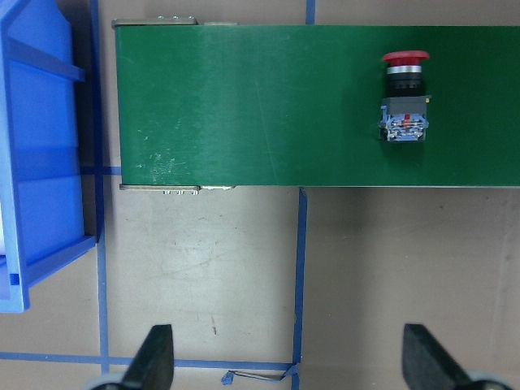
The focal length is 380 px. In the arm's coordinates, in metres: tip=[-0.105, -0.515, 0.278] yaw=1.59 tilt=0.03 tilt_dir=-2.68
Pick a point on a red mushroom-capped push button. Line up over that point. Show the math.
Red mushroom-capped push button: pixel (410, 57)
Spot straight below the gripper: (278, 225)
Error right in the picture ≈ 0.122 m
Error up in the picture ≈ 0.166 m
Picture right, in the arm's axes = (cos(yaw), sin(yaw)) = (cos(1.59), sin(1.59)) = (-0.019, 1.000)
Picture up, in the arm's axes = (-sin(yaw), cos(yaw)) = (-1.000, -0.019)
Move = error right × picture right + error up × picture up = 0.122 × (-0.019, 1.000) + 0.166 × (-1.000, -0.019) = (-0.168, 0.119) m
New position = tip + move = (-0.105, -0.515) + (-0.168, 0.119) = (-0.273, -0.396) m
Length of the move = √((-0.168)² + 0.119²) = 0.206 m
Already lined up (within 0.02 m)? 0.206 ≥ 0.02, so no
